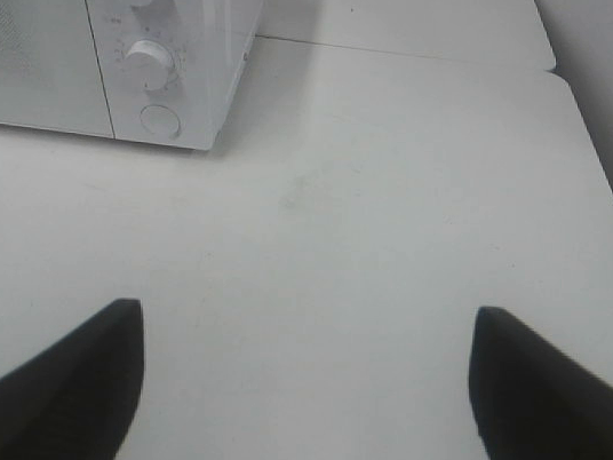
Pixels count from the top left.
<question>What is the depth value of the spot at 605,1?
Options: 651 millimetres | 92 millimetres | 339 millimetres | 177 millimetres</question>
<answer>651 millimetres</answer>
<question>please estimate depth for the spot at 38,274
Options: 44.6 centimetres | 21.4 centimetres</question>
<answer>44.6 centimetres</answer>
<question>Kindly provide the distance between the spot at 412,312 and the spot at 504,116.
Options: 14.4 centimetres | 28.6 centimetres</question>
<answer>28.6 centimetres</answer>
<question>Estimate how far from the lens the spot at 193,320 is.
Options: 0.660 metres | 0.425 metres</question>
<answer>0.425 metres</answer>
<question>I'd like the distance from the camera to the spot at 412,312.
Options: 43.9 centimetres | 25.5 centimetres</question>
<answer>43.9 centimetres</answer>
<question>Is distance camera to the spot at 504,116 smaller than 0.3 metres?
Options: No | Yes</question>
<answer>No</answer>
